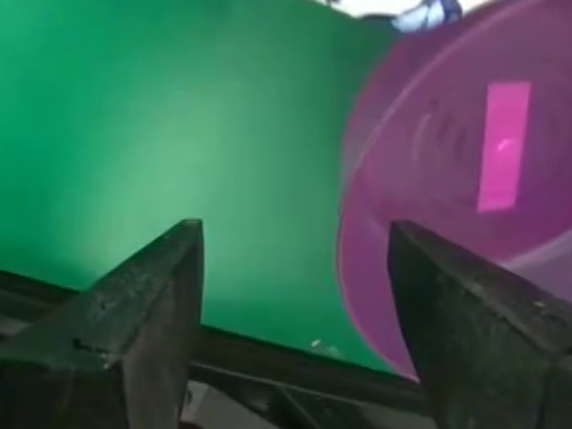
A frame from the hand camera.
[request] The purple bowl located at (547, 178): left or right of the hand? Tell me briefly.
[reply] Right, I think.
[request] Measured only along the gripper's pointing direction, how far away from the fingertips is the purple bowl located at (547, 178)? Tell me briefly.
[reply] About 5.5 cm along the axis.
